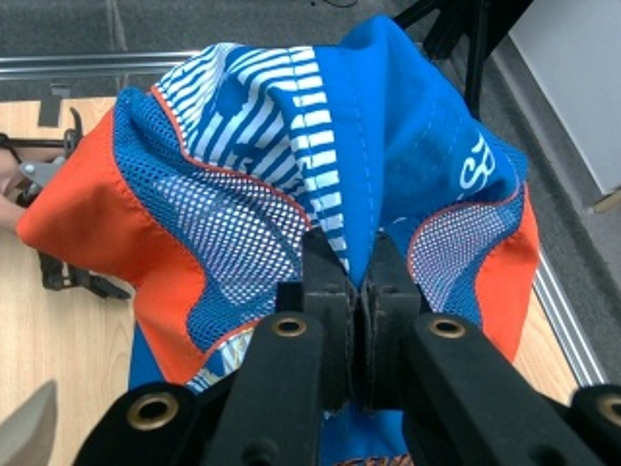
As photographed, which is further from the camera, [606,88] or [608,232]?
[608,232]

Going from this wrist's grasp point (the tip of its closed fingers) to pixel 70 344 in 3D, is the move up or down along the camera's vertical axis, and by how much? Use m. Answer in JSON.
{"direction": "down", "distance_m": 0.094}

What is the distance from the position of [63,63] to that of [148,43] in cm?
27.1

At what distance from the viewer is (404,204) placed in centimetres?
11.9

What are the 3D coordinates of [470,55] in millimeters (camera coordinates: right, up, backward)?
(500, 555, -1315)

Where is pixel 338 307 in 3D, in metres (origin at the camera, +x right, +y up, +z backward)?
(0.005, -0.014, -0.079)

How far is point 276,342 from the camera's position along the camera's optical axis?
68mm

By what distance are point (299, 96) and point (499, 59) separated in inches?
71.20

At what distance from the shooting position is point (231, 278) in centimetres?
11.3

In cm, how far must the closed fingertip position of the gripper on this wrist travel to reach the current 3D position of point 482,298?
4.9

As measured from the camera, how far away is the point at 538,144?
149.0 cm

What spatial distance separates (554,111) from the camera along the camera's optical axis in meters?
1.456

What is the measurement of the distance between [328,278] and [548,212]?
4.926 ft

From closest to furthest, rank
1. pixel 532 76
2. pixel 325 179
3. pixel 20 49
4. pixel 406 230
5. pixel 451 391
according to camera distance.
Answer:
pixel 451 391, pixel 325 179, pixel 406 230, pixel 20 49, pixel 532 76

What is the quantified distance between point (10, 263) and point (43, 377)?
117 mm

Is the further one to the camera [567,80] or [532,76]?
[532,76]

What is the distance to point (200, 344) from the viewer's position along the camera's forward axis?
11.3cm

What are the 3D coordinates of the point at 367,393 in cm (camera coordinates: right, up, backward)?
(1.1, -3.2, -8.4)

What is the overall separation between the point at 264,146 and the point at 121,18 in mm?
1579

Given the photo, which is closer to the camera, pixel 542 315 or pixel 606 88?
pixel 542 315

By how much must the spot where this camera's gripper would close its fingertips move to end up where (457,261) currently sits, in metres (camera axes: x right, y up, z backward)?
(0.034, 0.000, -0.010)

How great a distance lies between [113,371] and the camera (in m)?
0.380

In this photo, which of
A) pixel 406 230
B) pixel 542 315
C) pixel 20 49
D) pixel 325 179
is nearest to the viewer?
pixel 325 179

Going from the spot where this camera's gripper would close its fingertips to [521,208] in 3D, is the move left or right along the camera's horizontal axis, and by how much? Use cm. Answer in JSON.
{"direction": "right", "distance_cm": 5.5}

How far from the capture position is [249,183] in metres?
0.106

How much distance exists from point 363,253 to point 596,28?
5.213ft

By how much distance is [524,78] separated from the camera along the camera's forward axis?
1.533 m
